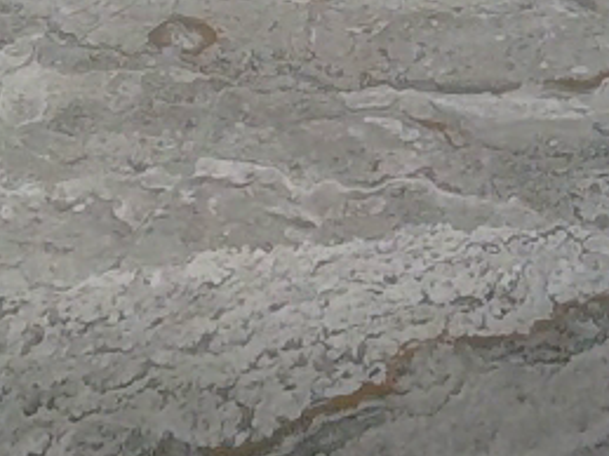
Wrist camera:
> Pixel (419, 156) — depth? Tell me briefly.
About 18.6 cm.
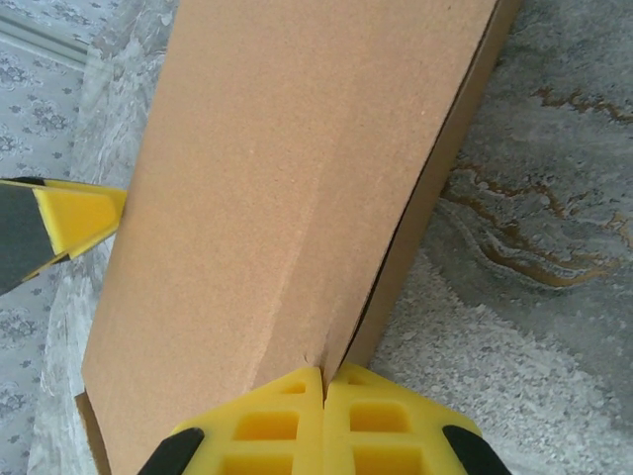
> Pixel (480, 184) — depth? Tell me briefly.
About 13.4 cm.
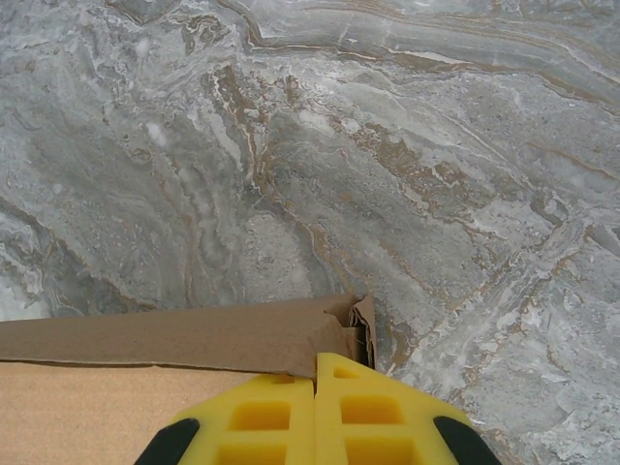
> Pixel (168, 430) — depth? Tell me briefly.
About 6.2 cm.
